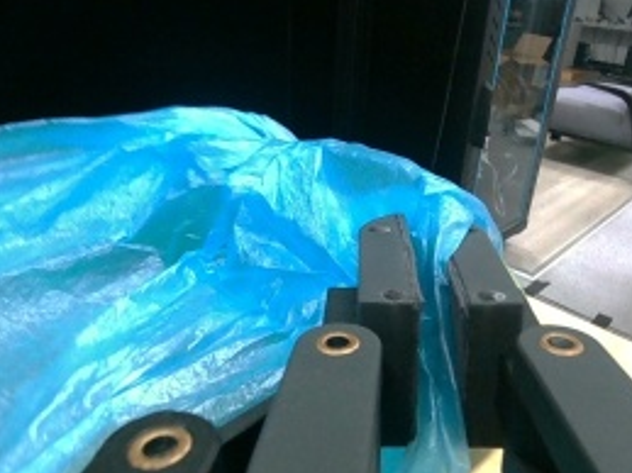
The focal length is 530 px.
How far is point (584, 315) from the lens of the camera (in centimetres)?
168.7

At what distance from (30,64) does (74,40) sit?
0.094 m

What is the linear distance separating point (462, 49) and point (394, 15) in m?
0.204

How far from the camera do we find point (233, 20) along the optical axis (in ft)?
4.230

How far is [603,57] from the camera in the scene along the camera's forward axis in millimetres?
6271

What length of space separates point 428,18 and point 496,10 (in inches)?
7.69

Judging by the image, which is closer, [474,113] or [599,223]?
[474,113]

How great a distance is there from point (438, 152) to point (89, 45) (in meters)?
0.904

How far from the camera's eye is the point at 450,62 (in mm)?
1350

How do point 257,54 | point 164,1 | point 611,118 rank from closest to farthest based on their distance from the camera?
1. point 164,1
2. point 257,54
3. point 611,118

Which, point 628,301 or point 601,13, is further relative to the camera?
point 601,13

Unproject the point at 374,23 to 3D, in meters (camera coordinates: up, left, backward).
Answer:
(0.584, -0.163, -1.430)

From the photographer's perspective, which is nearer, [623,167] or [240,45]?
[240,45]

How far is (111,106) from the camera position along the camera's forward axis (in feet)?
3.924

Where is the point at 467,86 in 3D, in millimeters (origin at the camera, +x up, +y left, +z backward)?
(409, -413, -1400)

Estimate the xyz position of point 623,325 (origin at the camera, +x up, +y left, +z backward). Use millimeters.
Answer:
(-294, -1013, -1645)

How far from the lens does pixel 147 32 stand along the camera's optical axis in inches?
46.32

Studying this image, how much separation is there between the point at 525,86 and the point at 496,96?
179 millimetres

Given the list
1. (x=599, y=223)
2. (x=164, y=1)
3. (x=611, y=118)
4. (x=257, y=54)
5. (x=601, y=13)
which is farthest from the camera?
(x=601, y=13)

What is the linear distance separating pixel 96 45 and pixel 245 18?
360 millimetres

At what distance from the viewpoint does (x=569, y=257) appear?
2040mm

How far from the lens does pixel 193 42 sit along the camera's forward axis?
4.106 ft

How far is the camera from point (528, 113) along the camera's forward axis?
69.50 inches
